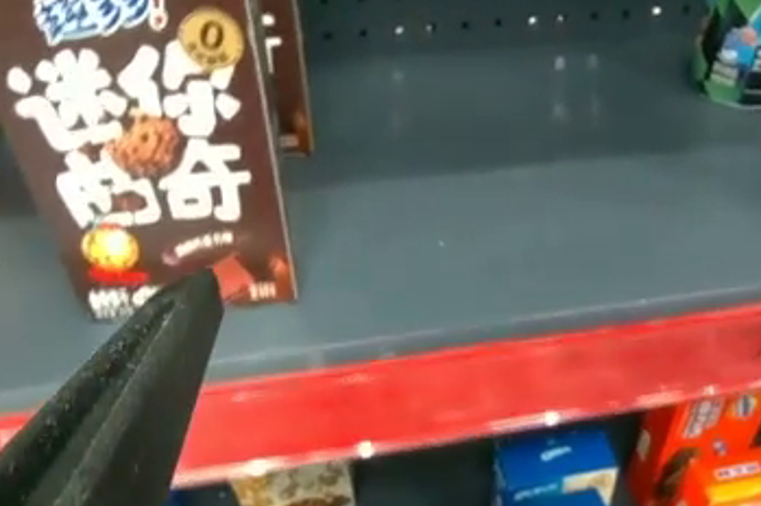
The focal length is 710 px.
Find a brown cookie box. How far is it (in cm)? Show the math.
Position in the image: (136, 127)
Opposite edges: (5, 134), (269, 101)
Apparent size = √((269 - 5)² + (134 - 101)²) = 266 px
Actual size ≈ 9.4 cm
Depth = focal length × actual size / apparent size = 710 × 9.4 / 266 = 25.1 cm
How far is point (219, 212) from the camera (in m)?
0.29
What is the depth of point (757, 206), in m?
0.38
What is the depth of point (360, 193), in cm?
38.5
